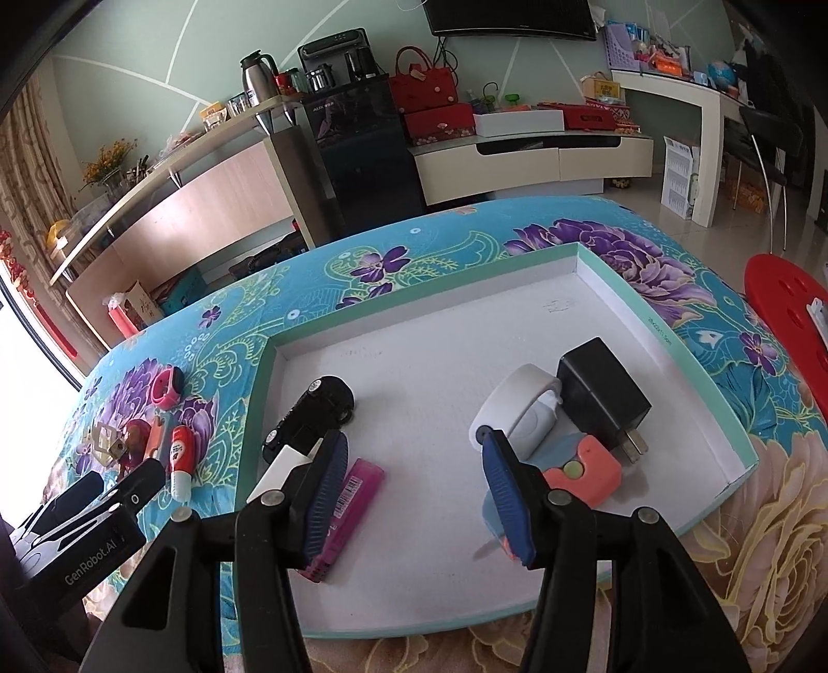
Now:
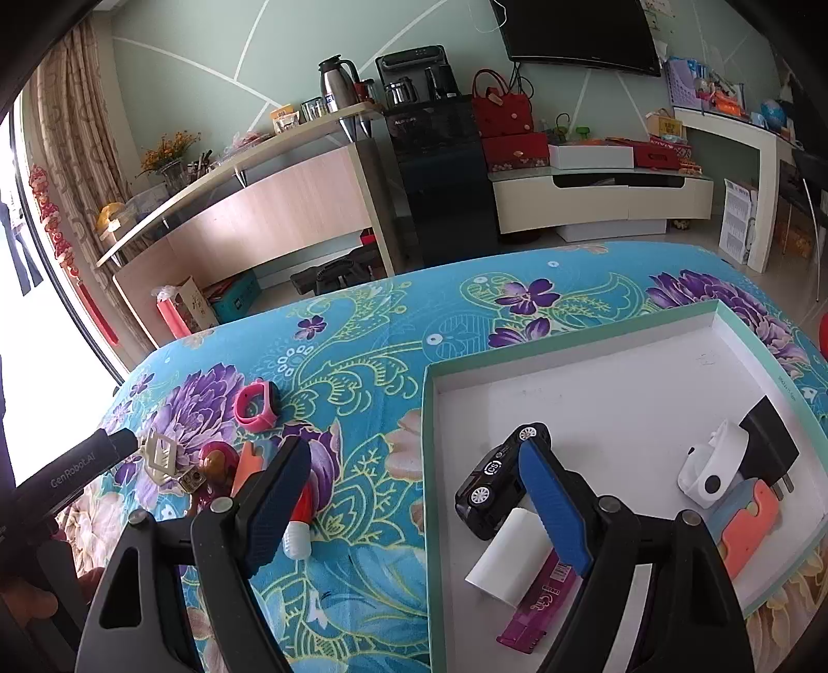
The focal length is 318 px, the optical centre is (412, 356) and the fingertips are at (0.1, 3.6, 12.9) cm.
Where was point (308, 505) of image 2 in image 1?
[191, 459]
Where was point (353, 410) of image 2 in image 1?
[229, 381]
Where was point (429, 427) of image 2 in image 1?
[263, 388]
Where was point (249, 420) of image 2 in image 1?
[159, 400]
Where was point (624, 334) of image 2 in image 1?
[456, 287]
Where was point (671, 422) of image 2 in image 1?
[490, 370]
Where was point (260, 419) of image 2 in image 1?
[166, 398]
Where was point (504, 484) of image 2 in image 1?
[292, 428]
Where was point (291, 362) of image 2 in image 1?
[193, 348]
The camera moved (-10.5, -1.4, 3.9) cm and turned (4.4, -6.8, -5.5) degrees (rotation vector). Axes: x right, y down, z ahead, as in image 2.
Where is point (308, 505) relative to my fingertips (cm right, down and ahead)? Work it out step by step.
Match in image 1: (191, 459)
Lens distortion: too large to triangulate
Estimated depth ≈ 19.4 cm
Right of the camera ≈ -7.2 cm
Down from the camera ≈ 10.3 cm
Offset = (right, down, depth) - fingertips = (-7.2, 10.3, 19.4) - (0.1, 3.6, 12.9) = (-7.3, 6.7, 6.5) cm
Between the fingers? no
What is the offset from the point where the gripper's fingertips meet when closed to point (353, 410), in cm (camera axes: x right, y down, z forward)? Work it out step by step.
Match in image 1: (229, 381)
Lens distortion: too large to triangulate
Estimated depth ≈ 26.4 cm
Right of the camera ≈ -5.0 cm
Down from the camera ≈ 4.6 cm
Offset = (right, down, depth) - fingertips = (-5.0, 4.6, 26.4) - (0.1, 3.6, 12.9) = (-5.1, 1.0, 13.5) cm
Between the fingers? no
